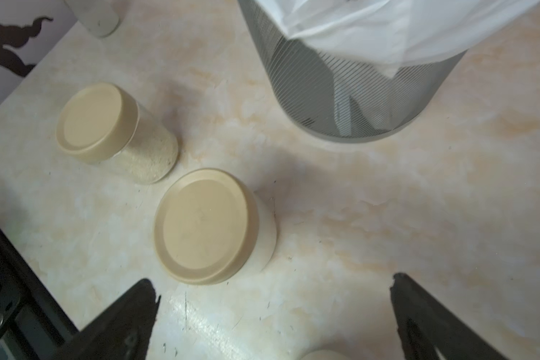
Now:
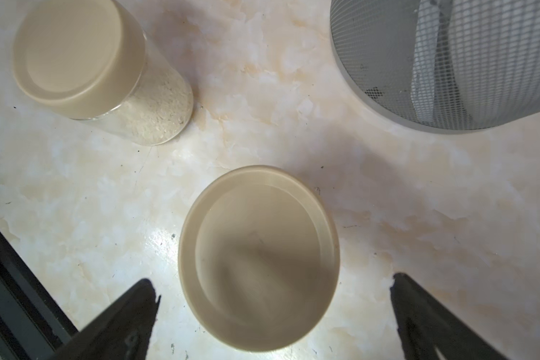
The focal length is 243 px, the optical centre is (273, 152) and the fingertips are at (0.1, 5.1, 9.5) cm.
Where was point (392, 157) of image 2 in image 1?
[326, 166]
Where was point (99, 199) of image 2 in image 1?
[108, 233]
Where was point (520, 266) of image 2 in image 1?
[433, 234]
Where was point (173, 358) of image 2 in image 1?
[165, 356]
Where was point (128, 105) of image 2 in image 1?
[130, 156]
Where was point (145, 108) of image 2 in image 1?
[142, 156]
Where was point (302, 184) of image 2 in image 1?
[231, 178]
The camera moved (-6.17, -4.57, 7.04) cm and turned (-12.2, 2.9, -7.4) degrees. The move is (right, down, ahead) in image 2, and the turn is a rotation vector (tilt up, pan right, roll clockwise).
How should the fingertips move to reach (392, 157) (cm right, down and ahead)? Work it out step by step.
In image 1: (326, 166)
Lens distortion: small
With the camera's turn undone = (326, 166) rotated by (12.2, -2.9, 7.4) degrees = (315, 120)
Disparity in x = 315 − 392 = -77 px
Pixels from centre = 315 − 273 = 42 px
Depth = (focal length × move right − pixels from centre × move ahead) ÷ disparity = (243 × (-6.17) − 42 × 7.04) ÷ (-77) = (-1499.31 − 295.68) ÷ (-77) = -1794.99 ÷ (-77) = 23.3 cm
Right of the camera = (x − centre x) × depth ÷ focal length = (392 − 273) × 23.3 ÷ 243 = 11.4 cm
Down from the camera = (y − centre y) × depth ÷ focal length = (157 − 152) × 23.3 ÷ 243 = 0.5 cm
Offset = (right, down, depth) − fingertips = (11.4, 0.5, 23.3) − (0.1, 5.1, 9.5) = (11.3, -4.6, 13.8) cm
Would the fingertips close on that exact spot? no
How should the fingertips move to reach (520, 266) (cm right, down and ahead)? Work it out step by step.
In image 1: (433, 234)
Lens distortion: small
With the camera's turn undone = (433, 234) rotated by (12.2, -2.9, 7.4) degrees = (400, 195)
Disparity in x = 400 − 520 = -120 px
Pixels from centre = 400 − 273 = 127 px
Depth = (focal length × move right − pixels from centre × move ahead) ÷ disparity = (243 × (-6.17) − 127 × 7.04) ÷ (-120) = (-1499.31 − 894.08) ÷ (-120) = -2393.39 ÷ (-120) = 19.9 cm
Right of the camera ≈ 20.3 cm
Down from the camera ≈ 8.7 cm
Offset = (right, down, depth) − fingertips = (20.3, 8.7, 19.9) − (0.1, 5.1, 9.5) = (20.2, 3.6, 10.4) cm
Would the fingertips close on that exact spot? no
